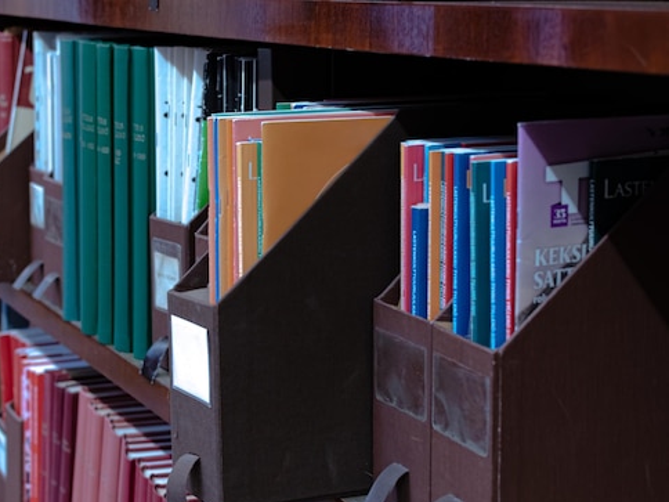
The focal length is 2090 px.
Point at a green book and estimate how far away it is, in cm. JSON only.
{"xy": [140, 195], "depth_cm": 202.7}
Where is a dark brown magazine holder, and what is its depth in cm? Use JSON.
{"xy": [3, 209], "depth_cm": 235.9}
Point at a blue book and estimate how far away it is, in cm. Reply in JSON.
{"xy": [463, 235], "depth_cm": 157.6}
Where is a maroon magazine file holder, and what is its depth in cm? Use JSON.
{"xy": [10, 476], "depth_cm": 252.2}
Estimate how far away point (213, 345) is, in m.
1.667
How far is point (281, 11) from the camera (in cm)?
170.1
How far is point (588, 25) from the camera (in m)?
1.419
